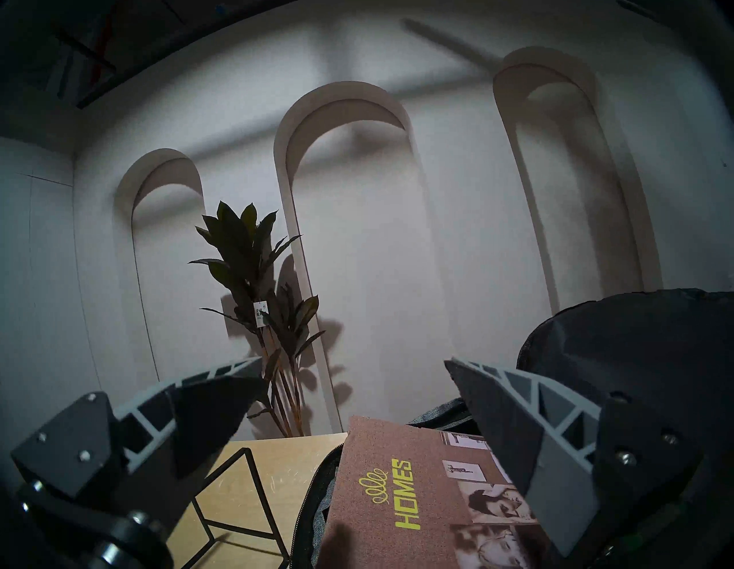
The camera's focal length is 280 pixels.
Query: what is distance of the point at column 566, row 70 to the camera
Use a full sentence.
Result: The distance from the camera to the point at column 566, row 70 is 1.45 metres.
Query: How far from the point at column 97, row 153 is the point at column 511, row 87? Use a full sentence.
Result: The vector from the point at column 511, row 87 to the point at column 97, row 153 has a length of 2.97 metres.
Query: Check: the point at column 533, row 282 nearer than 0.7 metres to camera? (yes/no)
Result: no
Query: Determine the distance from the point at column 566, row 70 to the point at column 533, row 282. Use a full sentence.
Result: Taking depth into account, the point at column 566, row 70 and the point at column 533, row 282 are 1.45 metres apart.
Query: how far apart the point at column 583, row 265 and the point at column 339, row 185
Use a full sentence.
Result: Taking depth into account, the point at column 583, row 265 and the point at column 339, row 185 are 1.56 metres apart.
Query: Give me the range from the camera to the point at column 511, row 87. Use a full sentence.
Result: Relative to the camera, the point at column 511, row 87 sits at a depth of 1.56 metres.
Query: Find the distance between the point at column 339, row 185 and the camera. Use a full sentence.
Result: Relative to the camera, the point at column 339, row 185 sits at a depth of 1.70 metres.
